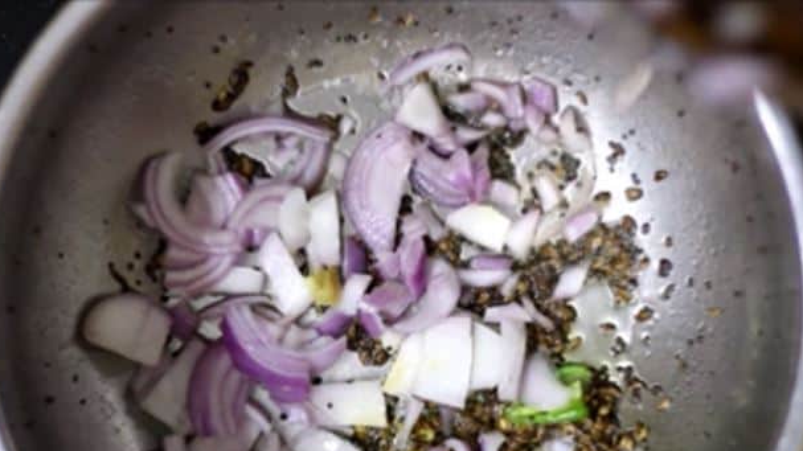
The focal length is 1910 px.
Operator: From the camera, how far is the white onion piece at pixel 446,363?
Robot: 0.560 meters
Operator: Would the white onion piece at pixel 446,363 go between two walls 0.027 meters apart? (yes/no)
Robot: yes
Operator: For my lab report, what is the width of the chopped onion at pixel 377,184?
Robot: 0.018 meters
